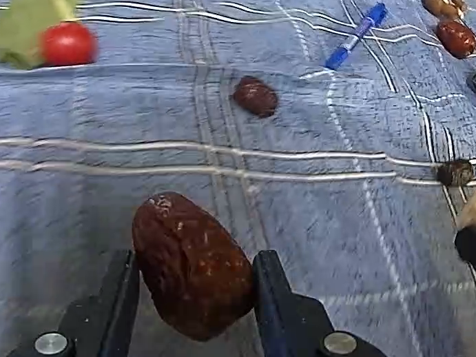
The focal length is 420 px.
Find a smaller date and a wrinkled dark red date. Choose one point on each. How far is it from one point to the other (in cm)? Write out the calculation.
Smaller date: at (255, 96), depth: about 23.9 cm
Wrinkled dark red date: at (193, 264), depth: about 10.9 cm
Gap across the image: about 7.0 cm
Depth gap = 23.9 - 10.9 = 13.0 cm
Distance = sqrt(gap across the image^2 + depth gap^2) = sqrt(7.0^2 + 13.0^2) = 14.8 cm
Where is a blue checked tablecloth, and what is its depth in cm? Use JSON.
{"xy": [60, 115], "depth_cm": 22.0}
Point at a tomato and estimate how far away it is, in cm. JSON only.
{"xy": [67, 44], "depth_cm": 22.6}
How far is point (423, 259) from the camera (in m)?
0.207
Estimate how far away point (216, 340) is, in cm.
16.7
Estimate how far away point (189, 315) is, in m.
0.106
